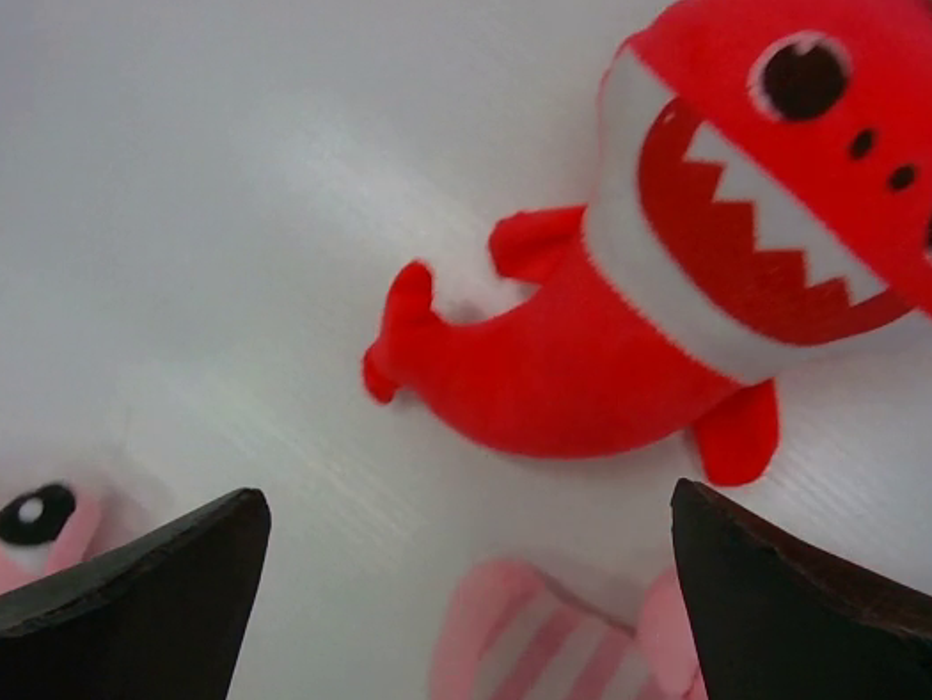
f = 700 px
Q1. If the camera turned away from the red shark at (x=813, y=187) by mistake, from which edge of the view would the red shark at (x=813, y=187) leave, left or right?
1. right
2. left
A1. 1

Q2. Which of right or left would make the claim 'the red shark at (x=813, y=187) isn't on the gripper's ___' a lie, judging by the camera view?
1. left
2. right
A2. 2

